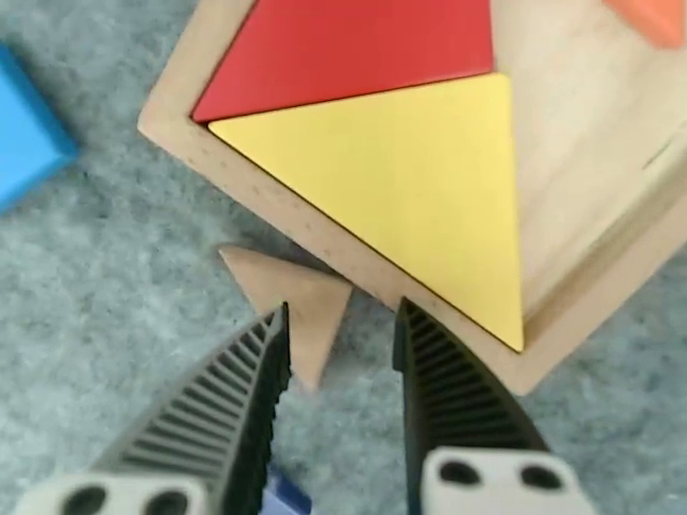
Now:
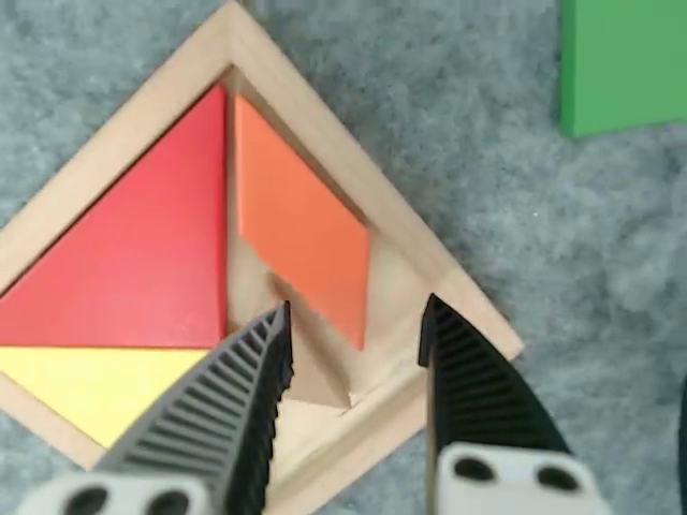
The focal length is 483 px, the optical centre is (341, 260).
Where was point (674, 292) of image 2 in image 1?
out of view
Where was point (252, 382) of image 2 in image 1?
on the gripper
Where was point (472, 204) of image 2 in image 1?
out of view
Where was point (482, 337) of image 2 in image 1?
on the gripper
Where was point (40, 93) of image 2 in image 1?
out of view
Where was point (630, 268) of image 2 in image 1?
out of view
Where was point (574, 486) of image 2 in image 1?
on the gripper
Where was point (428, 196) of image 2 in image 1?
out of view
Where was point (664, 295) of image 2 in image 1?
out of view
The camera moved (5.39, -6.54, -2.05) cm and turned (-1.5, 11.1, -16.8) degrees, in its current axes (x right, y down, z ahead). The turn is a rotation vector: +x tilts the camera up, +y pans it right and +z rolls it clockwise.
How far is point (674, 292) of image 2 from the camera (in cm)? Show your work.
In image 1: out of view, so can't triangulate
Estimated depth ≈ 13.9 cm
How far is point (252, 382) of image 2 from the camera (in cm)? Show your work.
In image 1: it moves with the camera, so can't triangulate
Estimated depth ≈ 9.6 cm
